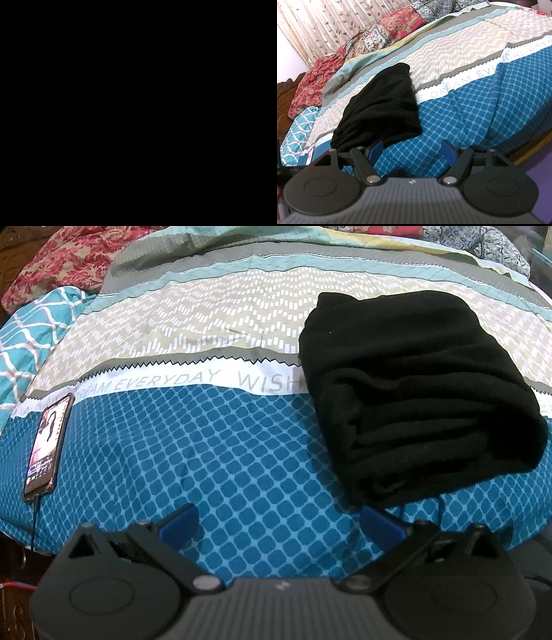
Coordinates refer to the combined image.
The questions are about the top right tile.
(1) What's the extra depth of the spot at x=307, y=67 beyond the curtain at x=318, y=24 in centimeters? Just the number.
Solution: 17
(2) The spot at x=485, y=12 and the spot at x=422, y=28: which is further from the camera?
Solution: spot at x=422, y=28
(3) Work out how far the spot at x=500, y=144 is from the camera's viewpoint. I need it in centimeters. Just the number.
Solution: 16
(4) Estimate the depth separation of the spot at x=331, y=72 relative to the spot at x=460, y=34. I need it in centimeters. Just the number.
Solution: 50
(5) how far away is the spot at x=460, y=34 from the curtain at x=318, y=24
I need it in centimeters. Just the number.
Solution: 141
